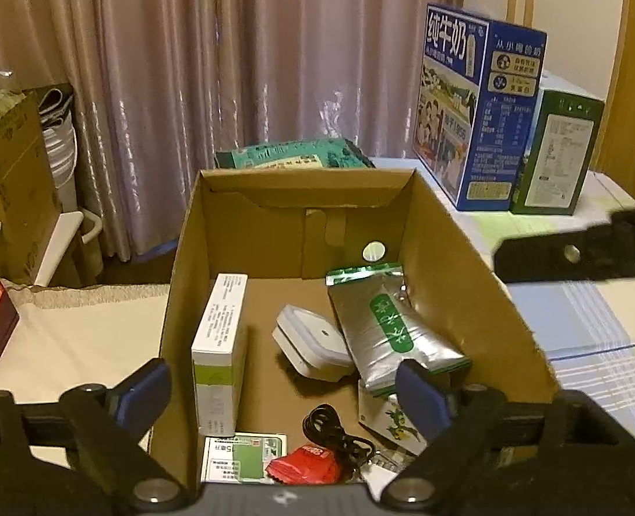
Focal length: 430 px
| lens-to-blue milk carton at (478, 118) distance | 53 centimeters. |
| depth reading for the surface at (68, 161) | 121 centimeters. |
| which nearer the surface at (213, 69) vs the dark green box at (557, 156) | The dark green box at (557, 156). |
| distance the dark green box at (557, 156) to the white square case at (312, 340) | 48 centimeters. |
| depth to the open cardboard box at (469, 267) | 31 centimeters. |
